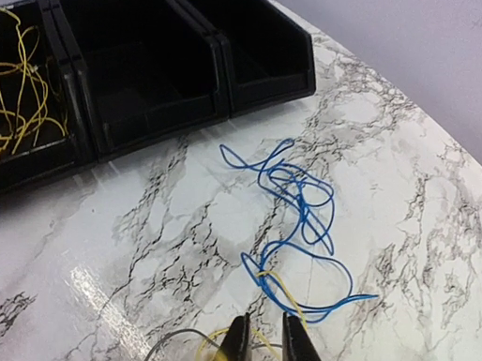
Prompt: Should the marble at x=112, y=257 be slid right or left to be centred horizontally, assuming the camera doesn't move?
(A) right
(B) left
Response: (A) right

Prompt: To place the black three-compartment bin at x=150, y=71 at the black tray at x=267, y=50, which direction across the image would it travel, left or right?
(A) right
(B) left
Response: (A) right

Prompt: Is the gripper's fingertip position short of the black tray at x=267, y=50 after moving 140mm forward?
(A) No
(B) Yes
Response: (B) Yes

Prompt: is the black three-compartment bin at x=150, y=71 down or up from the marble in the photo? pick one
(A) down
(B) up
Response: (B) up

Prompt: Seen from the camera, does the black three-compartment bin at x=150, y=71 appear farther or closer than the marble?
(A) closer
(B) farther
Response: (B) farther

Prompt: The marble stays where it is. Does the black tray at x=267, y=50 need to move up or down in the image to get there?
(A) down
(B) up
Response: (A) down

